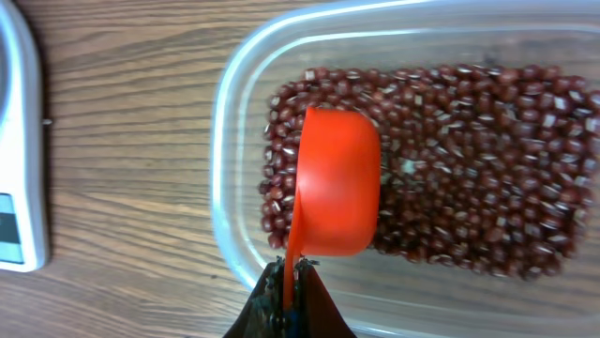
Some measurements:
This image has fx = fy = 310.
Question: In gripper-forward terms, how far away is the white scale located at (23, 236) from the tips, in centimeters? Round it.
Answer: 11 centimeters

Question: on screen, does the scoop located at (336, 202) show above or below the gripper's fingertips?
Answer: above

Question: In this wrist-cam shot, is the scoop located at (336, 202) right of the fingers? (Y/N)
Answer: Y

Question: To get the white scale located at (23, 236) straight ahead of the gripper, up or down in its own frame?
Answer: down

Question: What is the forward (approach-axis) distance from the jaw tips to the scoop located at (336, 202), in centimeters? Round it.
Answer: 2 centimeters

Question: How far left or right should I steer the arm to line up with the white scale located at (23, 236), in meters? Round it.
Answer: 0.20 meters to the left

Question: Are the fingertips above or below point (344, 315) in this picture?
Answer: above

